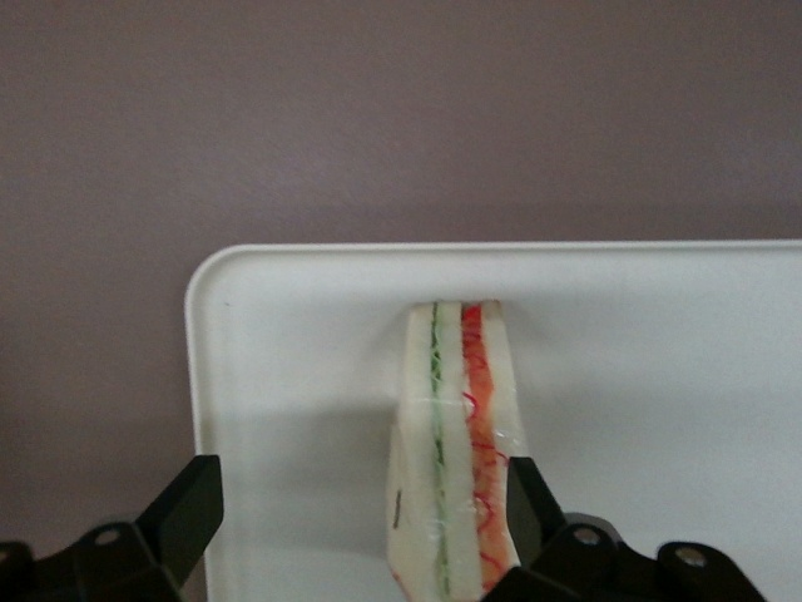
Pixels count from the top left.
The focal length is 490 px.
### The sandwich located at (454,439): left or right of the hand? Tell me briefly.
Right!

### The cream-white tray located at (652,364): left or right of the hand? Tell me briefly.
Right!

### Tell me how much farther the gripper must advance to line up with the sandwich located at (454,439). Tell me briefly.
Something like 1.3 inches.

